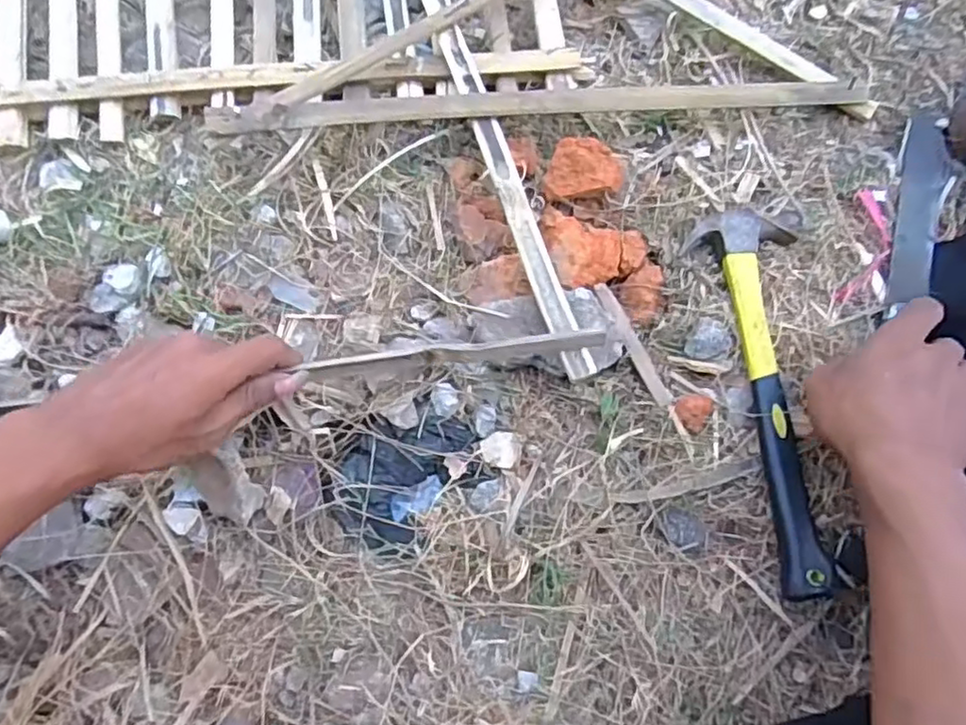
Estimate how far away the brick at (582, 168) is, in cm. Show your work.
Edge pixels: (542, 178), (624, 177)
Physical span ≈ 6.2 cm
Span in the image = sqrt((624 - 542)^2 + (178 - 177)^2) = 82 px
Focal length ≈ 650 px
Depth = focal length * physical span / span in the image = 650 * 6.2 / 82 = 49.1 cm
